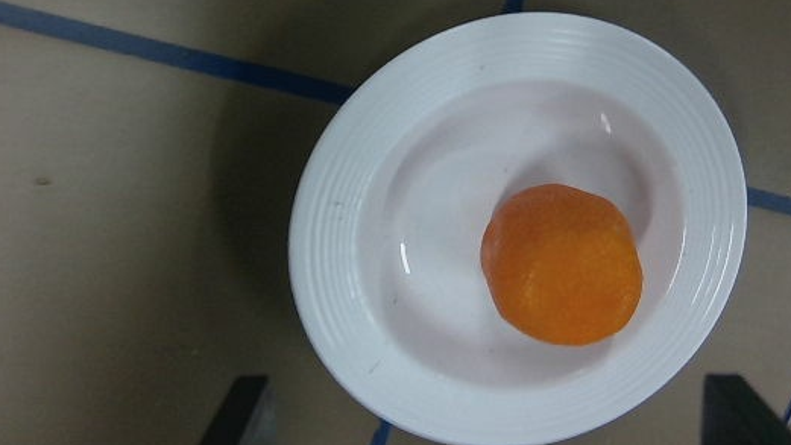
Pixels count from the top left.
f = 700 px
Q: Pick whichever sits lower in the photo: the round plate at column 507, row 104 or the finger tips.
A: the finger tips
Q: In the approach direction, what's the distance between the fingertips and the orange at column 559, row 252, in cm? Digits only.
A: 14.0
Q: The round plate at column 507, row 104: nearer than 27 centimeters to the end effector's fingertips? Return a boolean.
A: true
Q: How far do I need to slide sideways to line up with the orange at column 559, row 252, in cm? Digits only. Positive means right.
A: 4.3
